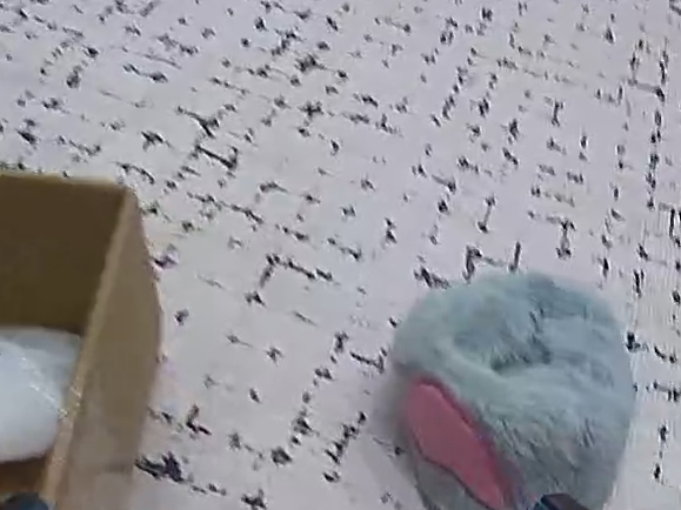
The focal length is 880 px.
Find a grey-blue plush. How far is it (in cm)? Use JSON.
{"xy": [514, 366], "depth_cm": 28.4}
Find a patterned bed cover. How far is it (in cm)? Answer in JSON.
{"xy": [351, 89], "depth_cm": 46.5}
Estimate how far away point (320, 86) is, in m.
0.465
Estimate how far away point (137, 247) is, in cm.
27.0
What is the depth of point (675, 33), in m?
0.543
